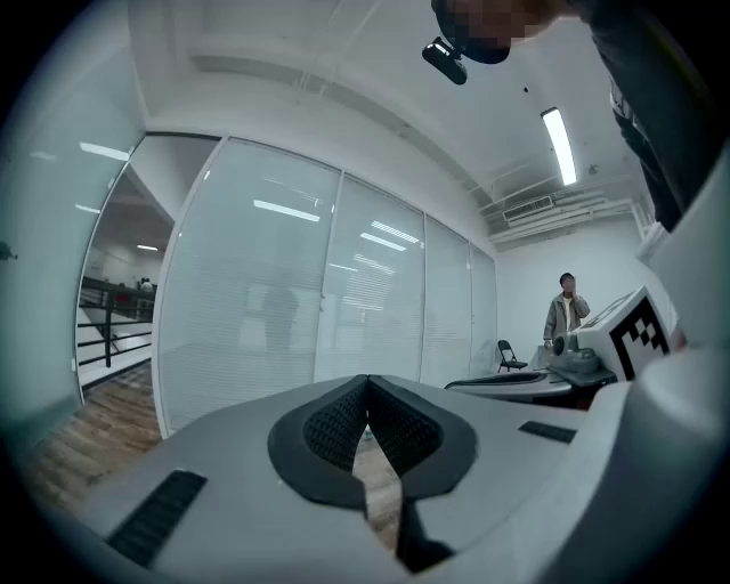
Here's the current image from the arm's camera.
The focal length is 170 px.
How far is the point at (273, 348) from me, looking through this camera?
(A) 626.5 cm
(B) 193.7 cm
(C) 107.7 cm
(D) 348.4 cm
(C) 107.7 cm
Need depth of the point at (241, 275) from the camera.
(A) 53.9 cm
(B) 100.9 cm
(B) 100.9 cm
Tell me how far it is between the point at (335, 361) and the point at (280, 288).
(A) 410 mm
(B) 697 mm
(B) 697 mm
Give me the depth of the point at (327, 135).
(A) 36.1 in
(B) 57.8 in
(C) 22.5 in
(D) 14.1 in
(B) 57.8 in
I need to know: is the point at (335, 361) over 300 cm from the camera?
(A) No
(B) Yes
(A) No
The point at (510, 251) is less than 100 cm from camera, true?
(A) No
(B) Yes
(A) No
